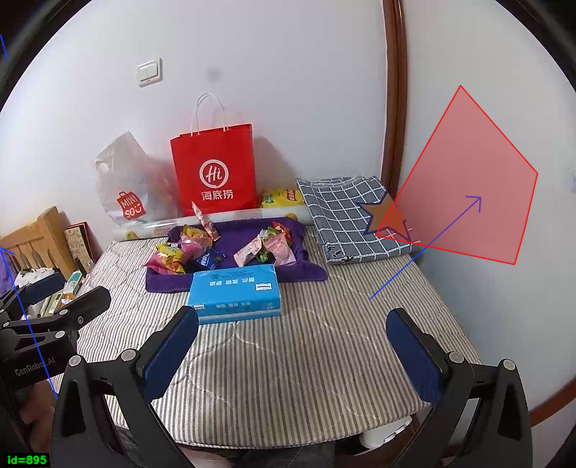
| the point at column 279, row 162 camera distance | 0.694 m |
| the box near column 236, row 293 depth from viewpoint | 0.348 m |
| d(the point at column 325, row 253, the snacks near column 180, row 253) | 0.323 m |
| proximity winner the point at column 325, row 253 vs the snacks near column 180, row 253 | The snacks near column 180, row 253 |
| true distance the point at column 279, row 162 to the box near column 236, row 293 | 0.494 m |
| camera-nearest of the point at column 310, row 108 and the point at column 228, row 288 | The point at column 228, row 288 |
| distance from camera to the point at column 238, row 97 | 0.551 m |
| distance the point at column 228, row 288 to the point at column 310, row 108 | 0.580 m |
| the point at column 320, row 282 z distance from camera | 0.449 m |
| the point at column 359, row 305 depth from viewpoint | 0.401 m |
